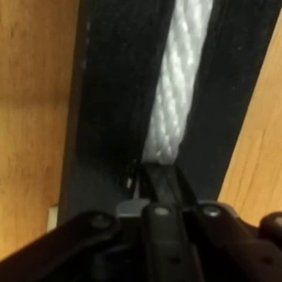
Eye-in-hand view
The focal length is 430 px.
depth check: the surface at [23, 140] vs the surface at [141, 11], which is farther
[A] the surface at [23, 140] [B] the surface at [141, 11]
A
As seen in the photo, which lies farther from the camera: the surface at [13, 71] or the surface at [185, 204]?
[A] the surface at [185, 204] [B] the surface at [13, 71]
B
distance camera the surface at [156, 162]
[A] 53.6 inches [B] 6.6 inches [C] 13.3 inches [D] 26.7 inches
B
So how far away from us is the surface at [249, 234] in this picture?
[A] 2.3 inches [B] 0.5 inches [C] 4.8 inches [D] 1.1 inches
C
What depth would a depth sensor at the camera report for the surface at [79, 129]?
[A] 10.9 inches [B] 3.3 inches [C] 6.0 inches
C
